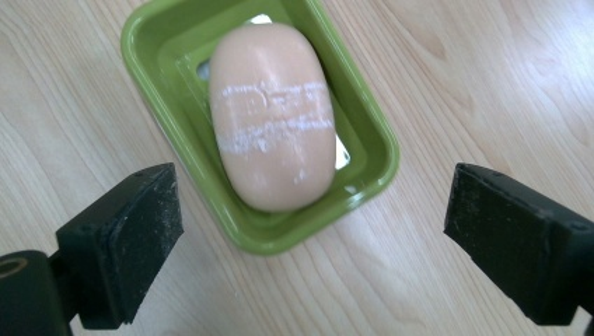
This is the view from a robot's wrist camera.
- Please determine how far apart the spot at pixel (x=527, y=164) and the green dish at (x=163, y=42) are. Give it in millimeters. A rough figure will do.
= 223
- Which sits in front relative to the camera, the spot at pixel (x=353, y=238) or the green dish at (x=163, y=42)?
= green dish at (x=163, y=42)
- How far apart, point to point, are the spot at pixel (x=566, y=30) and the spot at pixel (x=327, y=112) (millimeters)? A rough figure will do.
= 184
- Please report the distance between the lens and the spot at pixel (x=327, y=112). Give it in millimeters. A rough figure will do.
= 131
- How far does the camera sit from the spot at pixel (x=126, y=135) (millimeters)? A rough figure will do.
= 167
- Checking: how far is the spot at pixel (x=388, y=163) from my camera right now (millimeters)? A rough figure will do.
= 143
- Can you tell how far the spot at pixel (x=566, y=30) is from the camera (millimeters)? A rough figure will do.
= 195
